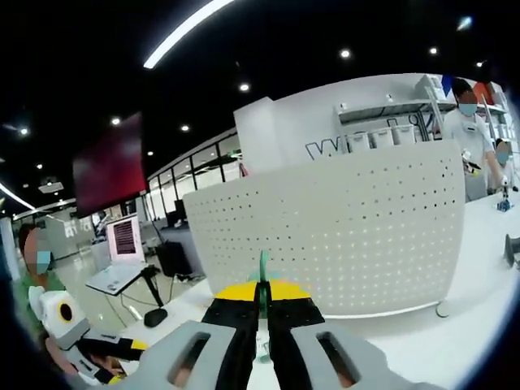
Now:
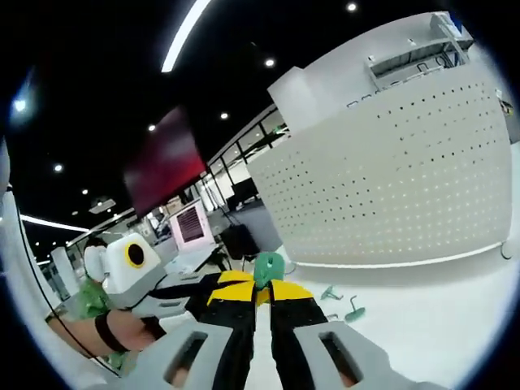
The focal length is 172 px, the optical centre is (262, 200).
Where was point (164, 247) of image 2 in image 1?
[100, 248]
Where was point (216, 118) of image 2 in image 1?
[177, 128]
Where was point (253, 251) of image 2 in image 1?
[185, 271]
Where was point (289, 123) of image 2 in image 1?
[244, 151]
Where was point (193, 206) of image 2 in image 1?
[130, 220]
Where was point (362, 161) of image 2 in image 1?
[292, 218]
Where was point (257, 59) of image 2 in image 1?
[234, 81]
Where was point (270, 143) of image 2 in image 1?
[222, 166]
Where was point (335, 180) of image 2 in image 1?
[262, 231]
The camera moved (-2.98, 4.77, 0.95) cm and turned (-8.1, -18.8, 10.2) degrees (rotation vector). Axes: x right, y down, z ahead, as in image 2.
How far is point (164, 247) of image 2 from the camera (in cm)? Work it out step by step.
Same point in image 1: (100, 248)
Lens distortion: too large to triangulate
Depth by eye ≈ 336.8 cm
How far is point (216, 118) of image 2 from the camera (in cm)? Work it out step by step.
Same point in image 1: (177, 128)
Lens distortion: too large to triangulate
Depth by eye ≈ 359.7 cm
